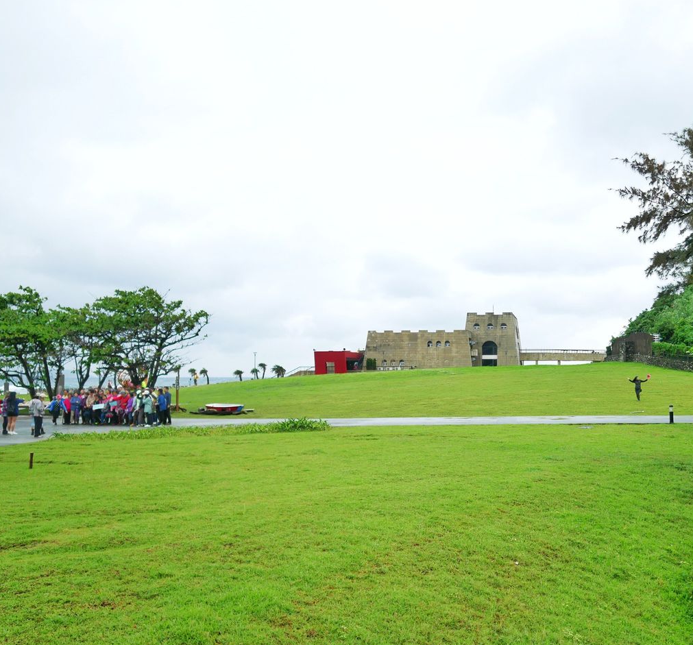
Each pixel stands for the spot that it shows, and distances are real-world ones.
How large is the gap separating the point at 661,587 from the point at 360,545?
4381mm

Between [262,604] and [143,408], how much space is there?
75.5ft

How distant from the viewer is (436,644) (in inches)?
263

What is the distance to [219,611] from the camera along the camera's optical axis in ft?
22.2

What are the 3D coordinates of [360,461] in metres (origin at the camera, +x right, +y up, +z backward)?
(0.33, -3.36, -14.95)

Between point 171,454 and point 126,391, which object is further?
point 126,391

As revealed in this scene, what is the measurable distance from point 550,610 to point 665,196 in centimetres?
1423

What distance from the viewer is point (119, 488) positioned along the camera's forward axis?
1225 cm

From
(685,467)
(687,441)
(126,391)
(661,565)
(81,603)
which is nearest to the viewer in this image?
(81,603)

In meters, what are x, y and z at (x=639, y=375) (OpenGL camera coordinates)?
(22.56, -4.13, -47.79)

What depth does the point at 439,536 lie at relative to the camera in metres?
9.22

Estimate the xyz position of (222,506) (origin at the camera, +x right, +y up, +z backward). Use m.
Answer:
(-2.14, -3.17, -10.66)

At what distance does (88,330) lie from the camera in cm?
3949

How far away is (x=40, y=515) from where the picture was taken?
10075 mm

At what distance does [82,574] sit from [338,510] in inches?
160

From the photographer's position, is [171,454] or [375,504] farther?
[171,454]

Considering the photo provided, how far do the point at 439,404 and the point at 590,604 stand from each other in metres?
27.6

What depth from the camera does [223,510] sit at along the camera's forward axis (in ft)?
33.6

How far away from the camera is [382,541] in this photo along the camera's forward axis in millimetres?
8848

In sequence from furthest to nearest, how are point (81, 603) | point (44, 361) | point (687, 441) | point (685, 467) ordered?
point (44, 361), point (687, 441), point (685, 467), point (81, 603)

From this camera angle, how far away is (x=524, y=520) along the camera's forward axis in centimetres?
1027

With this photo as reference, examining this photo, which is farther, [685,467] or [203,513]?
[685,467]

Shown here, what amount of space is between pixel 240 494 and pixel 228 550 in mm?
3156
